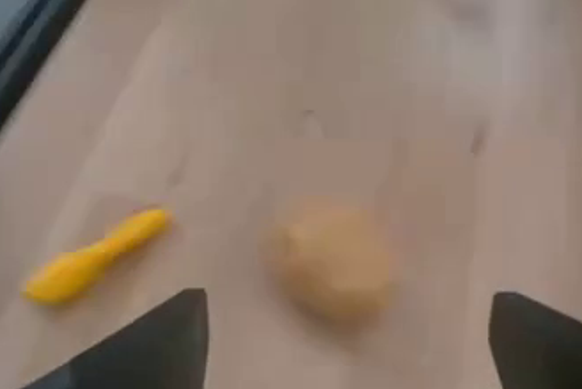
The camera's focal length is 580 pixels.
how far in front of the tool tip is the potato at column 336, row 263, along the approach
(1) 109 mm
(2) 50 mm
1
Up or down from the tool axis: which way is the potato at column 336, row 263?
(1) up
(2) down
2
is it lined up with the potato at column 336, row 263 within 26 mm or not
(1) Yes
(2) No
2
